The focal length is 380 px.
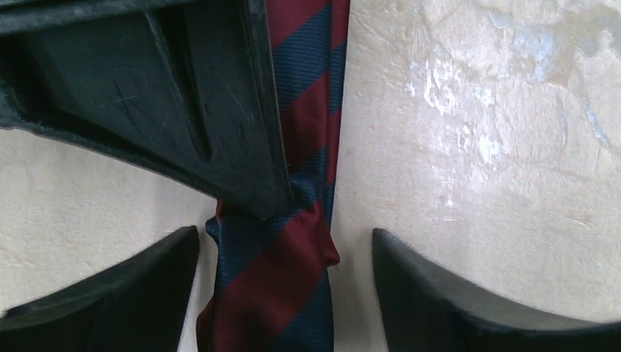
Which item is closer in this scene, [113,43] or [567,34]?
[113,43]

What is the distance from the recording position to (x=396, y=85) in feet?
0.515

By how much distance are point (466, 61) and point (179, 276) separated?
13.7cm

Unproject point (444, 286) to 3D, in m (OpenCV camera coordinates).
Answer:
(0.030, 0.025, 0.087)

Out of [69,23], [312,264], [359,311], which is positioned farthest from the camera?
[359,311]

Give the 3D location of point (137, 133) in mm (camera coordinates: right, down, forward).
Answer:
(-46, -11, 100)

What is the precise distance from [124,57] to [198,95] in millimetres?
19

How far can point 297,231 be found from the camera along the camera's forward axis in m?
0.134

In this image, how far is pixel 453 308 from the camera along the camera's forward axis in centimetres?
7.3

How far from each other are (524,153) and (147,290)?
14.7 centimetres

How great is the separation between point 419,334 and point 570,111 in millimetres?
123

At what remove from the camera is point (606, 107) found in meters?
0.156

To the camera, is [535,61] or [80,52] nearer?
[80,52]

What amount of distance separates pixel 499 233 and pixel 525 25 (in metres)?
0.086

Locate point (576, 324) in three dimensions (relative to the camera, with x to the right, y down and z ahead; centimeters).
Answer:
(3.7, 2.1, 5.4)

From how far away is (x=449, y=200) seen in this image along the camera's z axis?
0.512 ft

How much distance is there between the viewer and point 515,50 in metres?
0.156

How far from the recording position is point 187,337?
0.156m

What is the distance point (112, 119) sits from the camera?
0.096 metres

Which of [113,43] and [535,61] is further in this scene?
[535,61]

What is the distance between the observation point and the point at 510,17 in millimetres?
157

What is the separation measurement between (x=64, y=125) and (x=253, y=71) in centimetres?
4.9

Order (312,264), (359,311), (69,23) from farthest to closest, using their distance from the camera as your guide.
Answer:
(359,311)
(312,264)
(69,23)
